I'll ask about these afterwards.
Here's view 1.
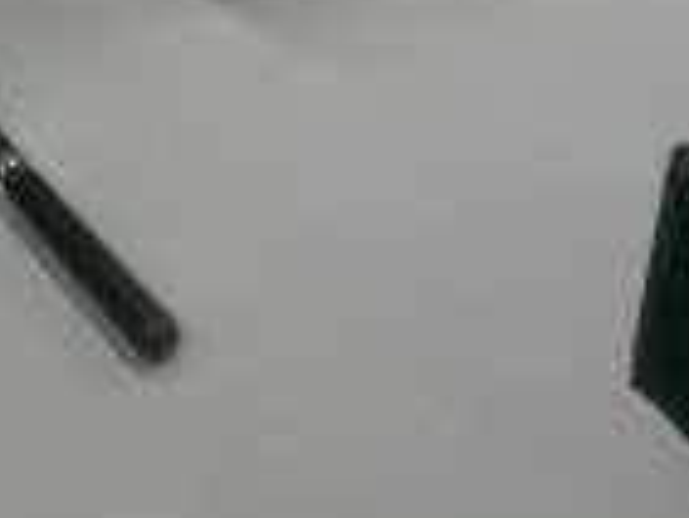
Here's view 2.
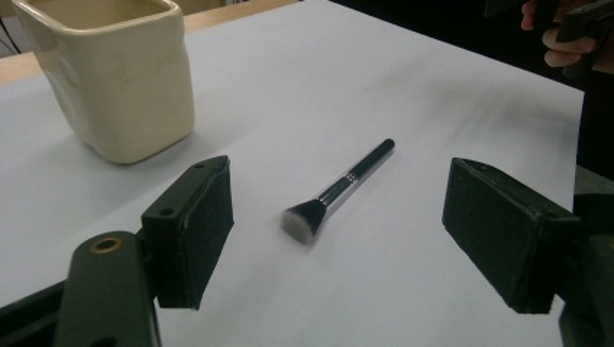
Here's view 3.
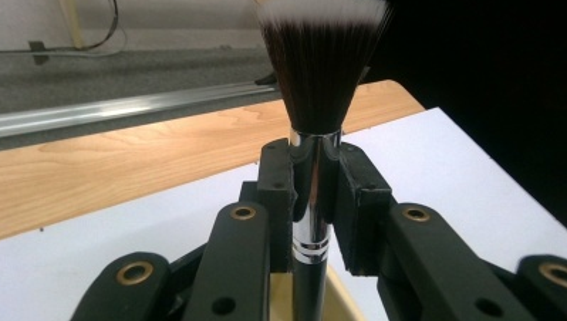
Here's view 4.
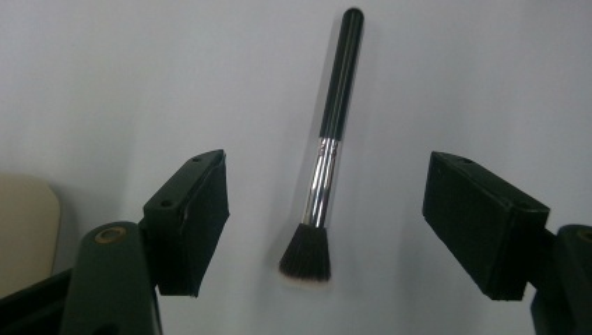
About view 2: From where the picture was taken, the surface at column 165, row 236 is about 6.8 cm away.
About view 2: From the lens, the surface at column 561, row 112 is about 42.0 cm away.
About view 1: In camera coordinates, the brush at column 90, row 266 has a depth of 26.1 cm.
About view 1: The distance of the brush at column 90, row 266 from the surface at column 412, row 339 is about 8.1 cm.
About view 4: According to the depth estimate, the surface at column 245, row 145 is 16.8 cm from the camera.
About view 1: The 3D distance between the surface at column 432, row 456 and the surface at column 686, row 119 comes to 14.5 cm.
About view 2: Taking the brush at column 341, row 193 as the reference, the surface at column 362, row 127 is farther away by 8.5 cm.
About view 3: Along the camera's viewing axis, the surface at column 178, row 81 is 141.3 cm out.
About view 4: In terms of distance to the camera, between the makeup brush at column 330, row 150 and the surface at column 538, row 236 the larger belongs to the makeup brush at column 330, row 150.
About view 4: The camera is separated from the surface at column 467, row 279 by 16.5 cm.
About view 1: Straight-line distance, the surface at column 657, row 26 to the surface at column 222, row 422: 20.8 cm.
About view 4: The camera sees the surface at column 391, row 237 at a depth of 16.6 cm.
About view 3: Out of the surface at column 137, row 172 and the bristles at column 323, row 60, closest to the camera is the bristles at column 323, row 60.
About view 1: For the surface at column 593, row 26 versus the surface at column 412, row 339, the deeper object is the surface at column 593, row 26.
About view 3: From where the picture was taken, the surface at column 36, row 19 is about 118.7 cm away.
